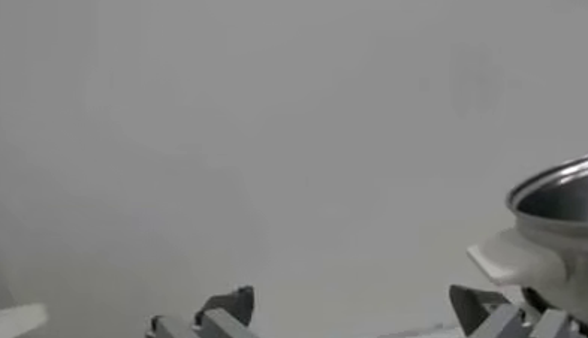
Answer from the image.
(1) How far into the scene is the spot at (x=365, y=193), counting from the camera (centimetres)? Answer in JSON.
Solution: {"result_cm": 67.8}
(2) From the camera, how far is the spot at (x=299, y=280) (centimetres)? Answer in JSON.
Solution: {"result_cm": 70.4}
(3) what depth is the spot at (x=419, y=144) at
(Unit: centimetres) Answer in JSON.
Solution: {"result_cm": 66.0}
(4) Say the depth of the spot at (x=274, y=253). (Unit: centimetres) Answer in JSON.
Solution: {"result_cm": 70.4}
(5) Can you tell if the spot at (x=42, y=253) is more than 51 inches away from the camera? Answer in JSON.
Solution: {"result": false}
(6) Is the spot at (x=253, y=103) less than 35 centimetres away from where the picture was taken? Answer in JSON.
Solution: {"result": false}
